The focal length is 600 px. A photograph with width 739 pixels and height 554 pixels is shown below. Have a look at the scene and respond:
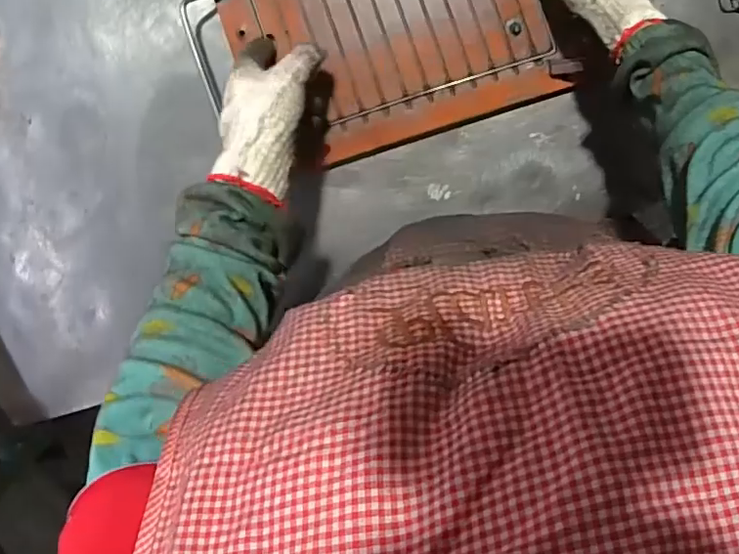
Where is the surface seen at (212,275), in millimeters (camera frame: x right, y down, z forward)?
(-98, 0, 369)

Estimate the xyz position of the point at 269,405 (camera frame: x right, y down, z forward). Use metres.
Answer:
(-0.041, 0.053, 0.242)

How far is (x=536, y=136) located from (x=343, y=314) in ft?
1.072

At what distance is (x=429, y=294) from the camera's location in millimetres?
282

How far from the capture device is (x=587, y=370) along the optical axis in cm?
20.3

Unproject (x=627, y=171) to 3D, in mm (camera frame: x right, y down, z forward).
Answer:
(234, -91, 505)

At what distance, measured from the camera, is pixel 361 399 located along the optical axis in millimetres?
228

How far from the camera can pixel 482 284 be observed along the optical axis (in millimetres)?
283

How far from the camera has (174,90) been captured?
52.2 centimetres

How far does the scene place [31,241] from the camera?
0.591 meters

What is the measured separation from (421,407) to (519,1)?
0.399 m

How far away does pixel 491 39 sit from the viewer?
49.0 cm

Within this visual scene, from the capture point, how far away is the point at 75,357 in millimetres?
628

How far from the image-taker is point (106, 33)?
0.517 m

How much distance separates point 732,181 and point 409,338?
0.226m

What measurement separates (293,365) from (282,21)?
1.155 feet
